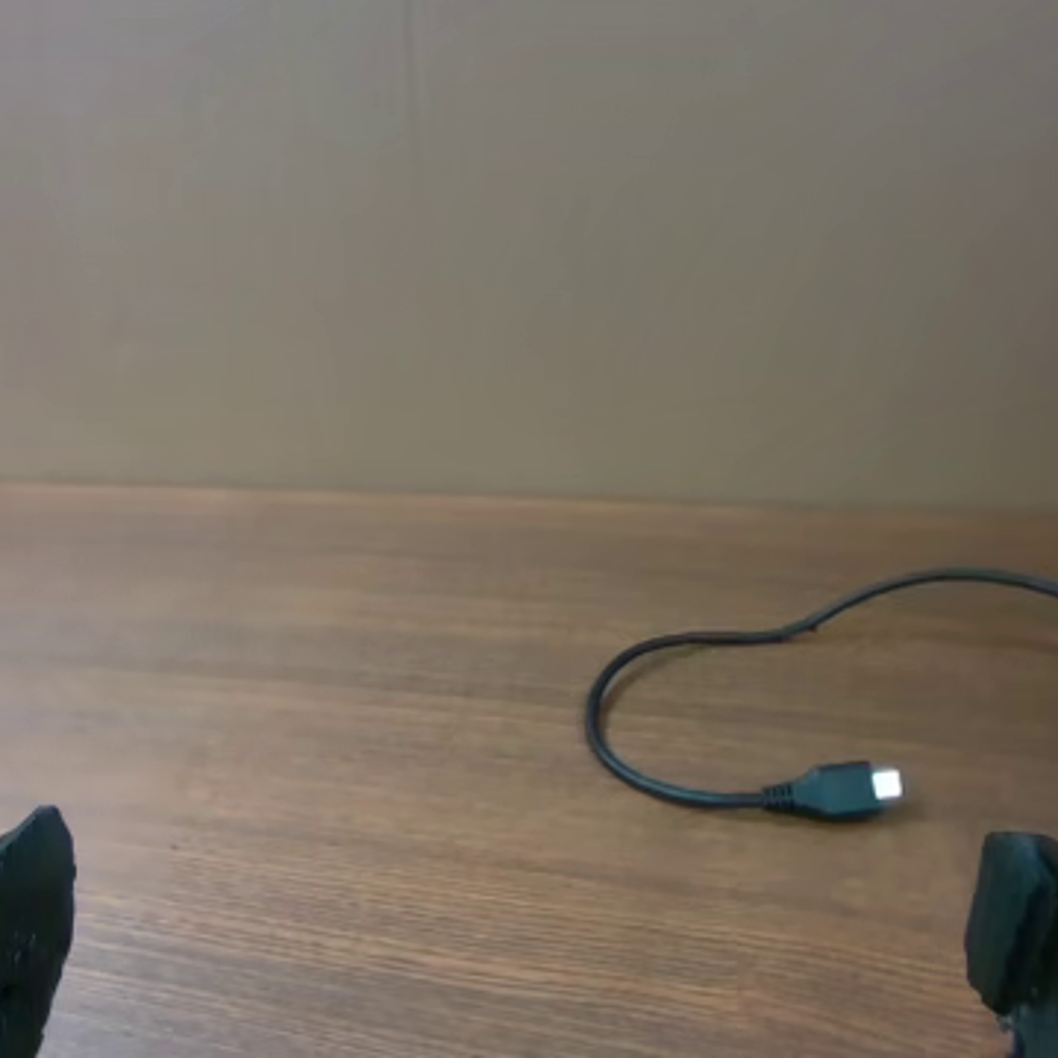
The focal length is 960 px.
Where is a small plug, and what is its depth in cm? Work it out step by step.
Position in the image: (850, 792)
Edge pixels: (765, 792), (903, 792)
Size in the image = 903 - 765 = 138 px
Real size ≈ 5.0 cm
Depth = focal length × real size / size in the image = 960 × 5.0 / 138 = 34.8 cm
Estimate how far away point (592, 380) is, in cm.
60.8
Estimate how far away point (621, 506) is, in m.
0.62
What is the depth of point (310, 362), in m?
0.64
